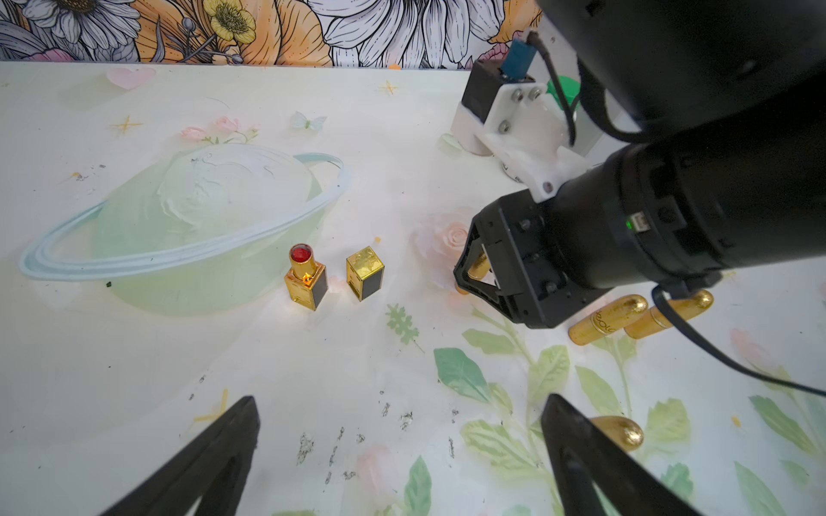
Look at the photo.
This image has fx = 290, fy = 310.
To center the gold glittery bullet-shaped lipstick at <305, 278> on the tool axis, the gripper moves 7 centimetres to the left and 3 centimetres down.
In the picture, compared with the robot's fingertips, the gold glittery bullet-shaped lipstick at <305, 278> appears higher.
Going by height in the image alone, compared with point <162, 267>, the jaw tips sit lower.
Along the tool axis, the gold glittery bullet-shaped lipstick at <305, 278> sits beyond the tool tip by 12 centimetres.
